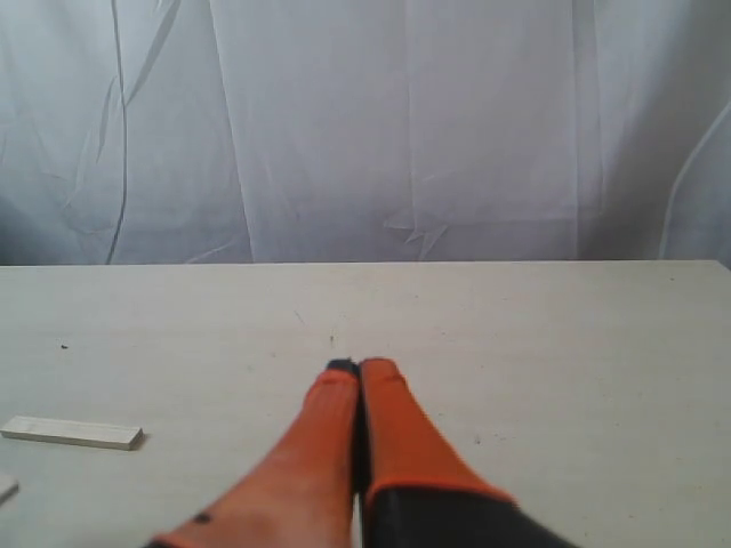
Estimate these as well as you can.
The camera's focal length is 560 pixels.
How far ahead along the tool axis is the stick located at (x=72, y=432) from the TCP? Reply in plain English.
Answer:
Approx. 269 millimeters.
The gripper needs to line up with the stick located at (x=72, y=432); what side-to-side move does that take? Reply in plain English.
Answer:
About 224 millimeters left.
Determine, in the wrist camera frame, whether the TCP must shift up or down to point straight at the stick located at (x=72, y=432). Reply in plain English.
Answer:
Direction: down.
